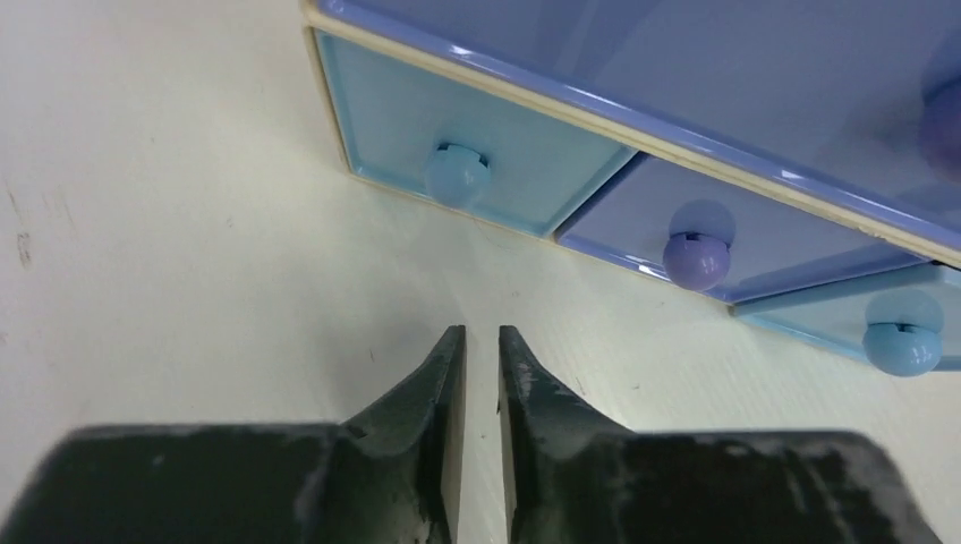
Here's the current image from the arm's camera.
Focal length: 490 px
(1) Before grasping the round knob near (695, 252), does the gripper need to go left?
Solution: no
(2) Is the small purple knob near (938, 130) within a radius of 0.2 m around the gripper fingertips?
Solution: yes
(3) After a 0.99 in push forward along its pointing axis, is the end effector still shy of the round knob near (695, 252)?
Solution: no
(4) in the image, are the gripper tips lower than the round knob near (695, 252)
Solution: yes
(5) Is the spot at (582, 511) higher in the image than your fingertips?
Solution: no
